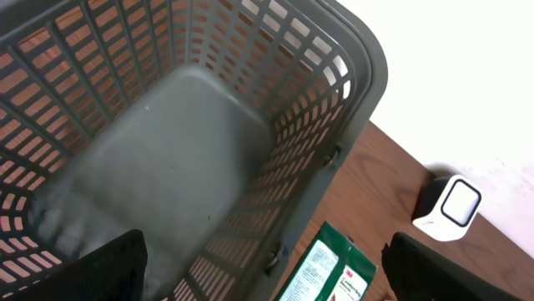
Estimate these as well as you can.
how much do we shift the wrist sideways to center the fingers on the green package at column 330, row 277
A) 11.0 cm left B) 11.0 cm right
B) 11.0 cm right
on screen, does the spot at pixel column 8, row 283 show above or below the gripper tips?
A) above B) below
B) below
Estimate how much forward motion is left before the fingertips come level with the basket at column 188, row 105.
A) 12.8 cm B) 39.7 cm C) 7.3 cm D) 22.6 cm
B) 39.7 cm
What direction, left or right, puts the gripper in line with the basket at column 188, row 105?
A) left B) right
A) left
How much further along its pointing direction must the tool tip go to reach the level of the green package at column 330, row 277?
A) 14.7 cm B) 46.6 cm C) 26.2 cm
C) 26.2 cm
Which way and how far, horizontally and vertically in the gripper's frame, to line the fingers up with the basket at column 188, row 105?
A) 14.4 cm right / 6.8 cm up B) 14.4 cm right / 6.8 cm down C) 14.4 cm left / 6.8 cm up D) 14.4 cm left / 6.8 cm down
D) 14.4 cm left / 6.8 cm down
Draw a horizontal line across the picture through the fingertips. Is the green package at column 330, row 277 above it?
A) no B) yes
A) no
